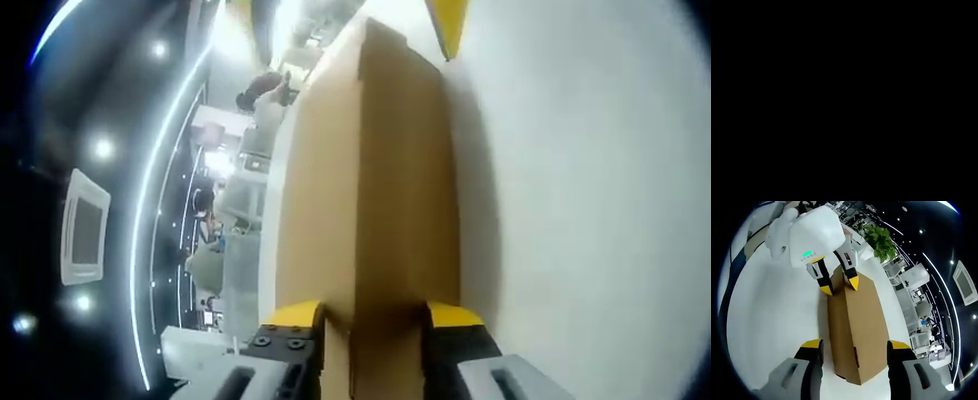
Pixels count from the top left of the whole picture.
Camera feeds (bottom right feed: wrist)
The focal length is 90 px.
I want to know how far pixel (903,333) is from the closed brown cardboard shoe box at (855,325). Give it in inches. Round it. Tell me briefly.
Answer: Best guess: 26 inches.
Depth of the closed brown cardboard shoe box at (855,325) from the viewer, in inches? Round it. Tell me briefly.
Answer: 7 inches, roughly.
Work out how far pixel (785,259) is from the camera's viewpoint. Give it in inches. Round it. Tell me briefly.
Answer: Close to 8 inches.
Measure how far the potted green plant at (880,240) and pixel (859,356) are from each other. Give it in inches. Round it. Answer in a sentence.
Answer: That's roughly 27 inches.
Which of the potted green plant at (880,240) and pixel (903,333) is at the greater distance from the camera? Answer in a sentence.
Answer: Pixel (903,333) is the more distant one.
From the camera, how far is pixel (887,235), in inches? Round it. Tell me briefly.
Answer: Estimated at 18 inches.
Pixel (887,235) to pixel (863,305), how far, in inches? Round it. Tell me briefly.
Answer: Roughly 24 inches.
